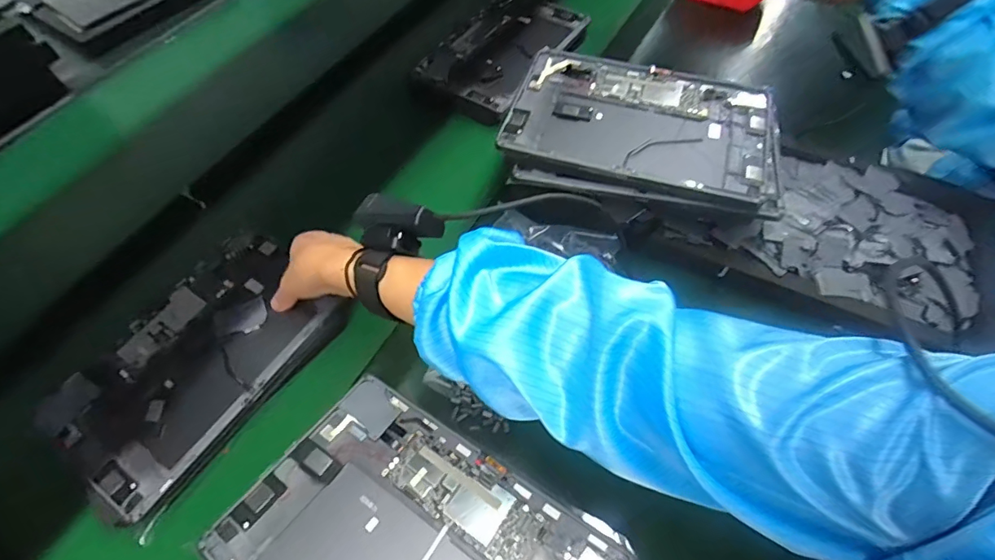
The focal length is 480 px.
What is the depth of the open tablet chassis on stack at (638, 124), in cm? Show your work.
Endpoints: (506, 115), (779, 161)
Physical size ≈ 28.5 cm
Size in pixels = √((779 − 506)² + (161 − 115)²) = 277 px
Distance = focal length × physical size / size in pixels = 480 × 28.5 / 277 = 49.4 cm
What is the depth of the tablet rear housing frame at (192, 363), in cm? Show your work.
Endpoints: (101, 516), (350, 302)
Physical size ≈ 31.1 cm
Size in pixels = √((350 − 101)² + (516 − 302)²) = 328 px
Distance = focal length × physical size / size in pixels = 480 × 31.1 / 328 = 45.5 cm
